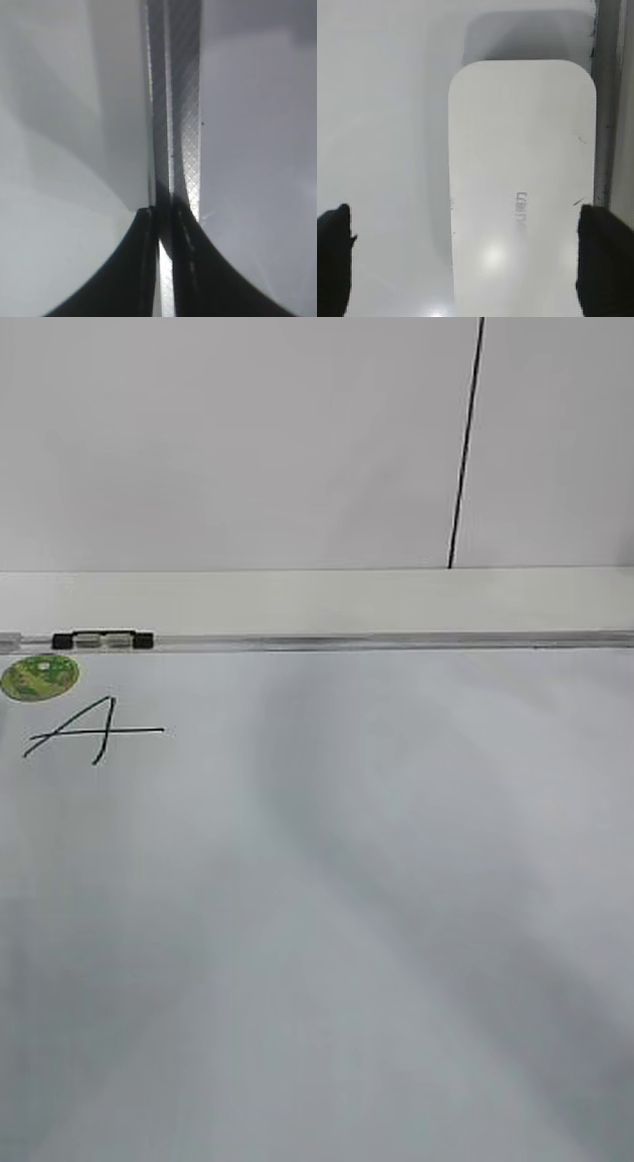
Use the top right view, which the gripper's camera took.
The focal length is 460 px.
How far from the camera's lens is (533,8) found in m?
0.20

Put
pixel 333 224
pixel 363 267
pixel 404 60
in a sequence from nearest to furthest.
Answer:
pixel 333 224, pixel 404 60, pixel 363 267

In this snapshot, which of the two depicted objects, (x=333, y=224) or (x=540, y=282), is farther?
(x=540, y=282)

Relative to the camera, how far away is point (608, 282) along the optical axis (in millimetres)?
101

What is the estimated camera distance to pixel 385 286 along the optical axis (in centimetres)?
25.0

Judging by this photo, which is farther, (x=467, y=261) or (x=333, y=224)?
(x=467, y=261)

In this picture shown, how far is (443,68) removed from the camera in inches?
8.35

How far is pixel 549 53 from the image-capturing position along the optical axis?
20.6cm

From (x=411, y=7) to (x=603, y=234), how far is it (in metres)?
0.14

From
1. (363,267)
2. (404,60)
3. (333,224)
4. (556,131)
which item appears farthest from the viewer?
(363,267)

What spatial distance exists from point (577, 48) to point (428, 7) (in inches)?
2.72

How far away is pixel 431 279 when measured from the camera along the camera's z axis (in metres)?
0.25

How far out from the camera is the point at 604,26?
0.659ft

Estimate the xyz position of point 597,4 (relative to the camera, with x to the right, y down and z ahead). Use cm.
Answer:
(5.3, -6.7, 19.8)

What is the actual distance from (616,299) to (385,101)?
0.500 feet

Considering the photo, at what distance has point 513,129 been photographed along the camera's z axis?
0.19 metres

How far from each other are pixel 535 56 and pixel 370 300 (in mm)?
156

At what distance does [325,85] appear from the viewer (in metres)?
0.22

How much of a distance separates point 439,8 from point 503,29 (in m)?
0.03

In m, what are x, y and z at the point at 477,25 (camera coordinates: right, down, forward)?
(0.001, -0.060, 0.205)

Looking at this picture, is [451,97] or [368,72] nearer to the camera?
[451,97]

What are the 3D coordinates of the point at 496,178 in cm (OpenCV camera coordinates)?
(0.9, 0.9, 19.6)
